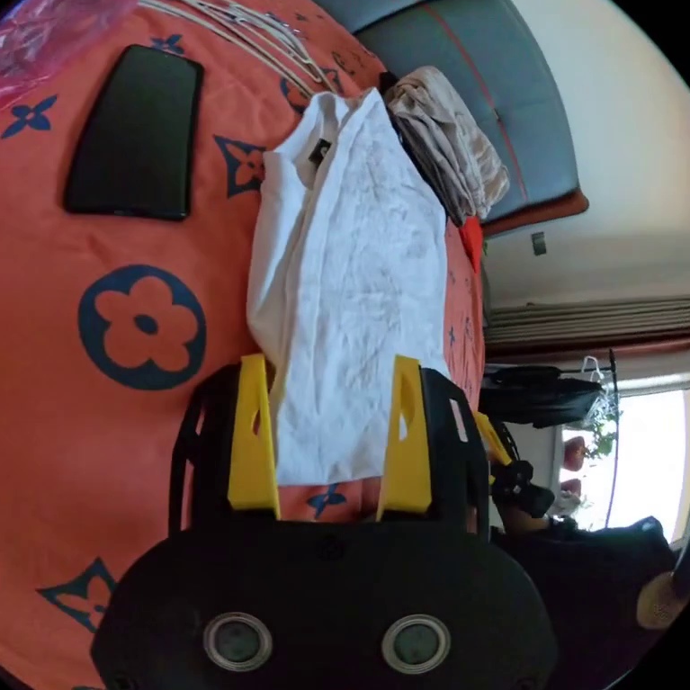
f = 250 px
[request] Who is nearer to the camera, the spot at (327,505) or the spot at (352,272)?
[reply] spot at (327,505)
[request] Which of the two, the spot at (460,206) or the spot at (207,291), is further from the camera?
[reply] spot at (460,206)
[request] what is distance of the spot at (449,198) to the camera
I need it in millimeters. A rough figure will do.
[reply] 511
[request] If you stretched a string from the spot at (266,293) straight to the spot at (264,224), how long would it be, in millimeters? A rough figure will do.
[reply] 47
